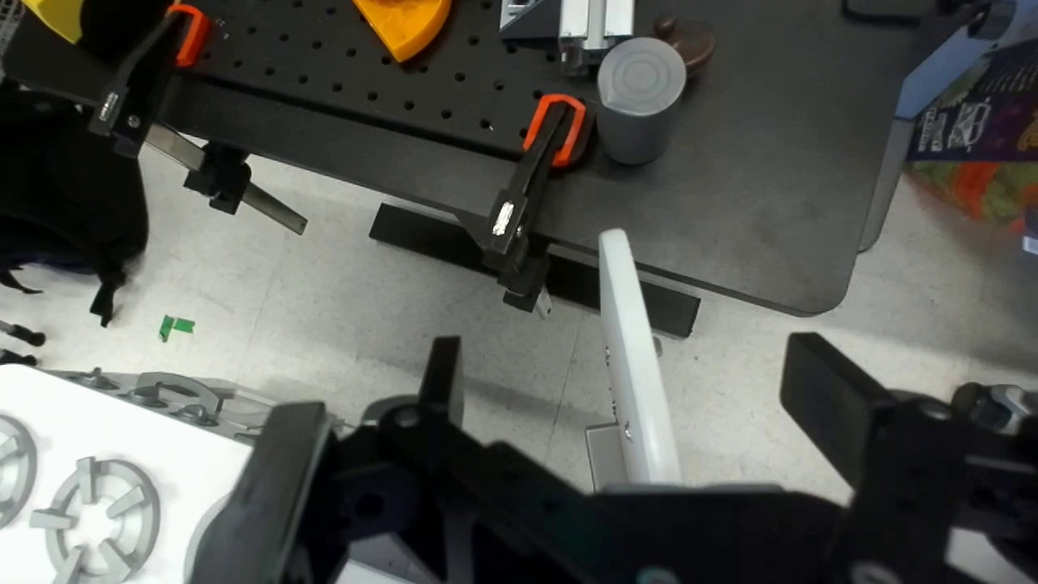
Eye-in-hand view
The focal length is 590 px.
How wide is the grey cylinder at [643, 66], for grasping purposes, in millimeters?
40 millimeters
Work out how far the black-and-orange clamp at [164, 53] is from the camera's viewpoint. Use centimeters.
39.5 centimeters
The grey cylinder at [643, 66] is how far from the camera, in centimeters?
30.2 centimeters
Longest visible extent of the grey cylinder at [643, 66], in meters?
0.069 meters
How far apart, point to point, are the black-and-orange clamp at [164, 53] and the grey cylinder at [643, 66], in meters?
0.316 meters
